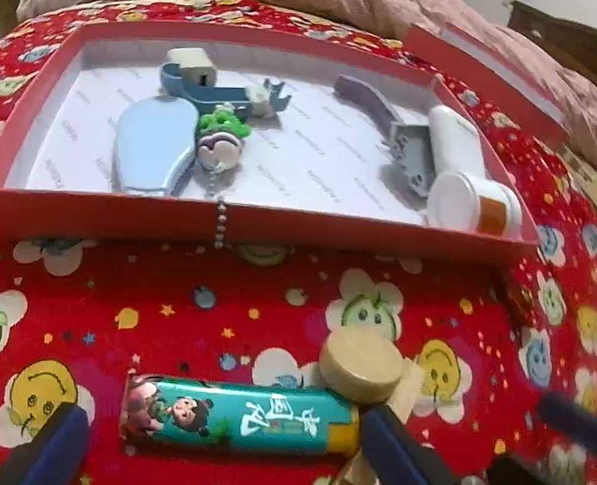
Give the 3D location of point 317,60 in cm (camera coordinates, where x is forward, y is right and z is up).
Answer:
(25.7, 2.1, 14.0)

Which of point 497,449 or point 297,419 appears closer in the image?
point 297,419

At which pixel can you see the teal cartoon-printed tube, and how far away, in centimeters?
(238,424), 10.1 centimeters

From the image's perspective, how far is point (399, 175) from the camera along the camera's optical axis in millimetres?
217

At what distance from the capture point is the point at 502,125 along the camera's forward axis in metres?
0.336

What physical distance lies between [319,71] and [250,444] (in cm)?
25.7

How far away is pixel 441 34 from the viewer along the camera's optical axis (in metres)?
0.581

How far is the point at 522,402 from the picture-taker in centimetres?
15.5

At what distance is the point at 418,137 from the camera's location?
0.707 ft

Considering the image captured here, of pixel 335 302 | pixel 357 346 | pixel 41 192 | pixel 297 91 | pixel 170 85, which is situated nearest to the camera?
pixel 41 192

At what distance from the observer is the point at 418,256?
0.179 metres

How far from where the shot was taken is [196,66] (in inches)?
7.36

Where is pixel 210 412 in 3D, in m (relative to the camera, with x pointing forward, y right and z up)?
(0.100, -0.026, -0.052)

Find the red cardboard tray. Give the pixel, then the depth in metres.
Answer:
[255,224], 0.134 metres

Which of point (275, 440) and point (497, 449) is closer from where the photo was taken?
point (275, 440)

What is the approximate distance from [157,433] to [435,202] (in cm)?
17.3

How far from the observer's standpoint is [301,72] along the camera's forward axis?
0.856ft

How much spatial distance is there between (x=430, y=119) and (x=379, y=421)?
0.183 m

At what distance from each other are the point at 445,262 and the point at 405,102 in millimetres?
164
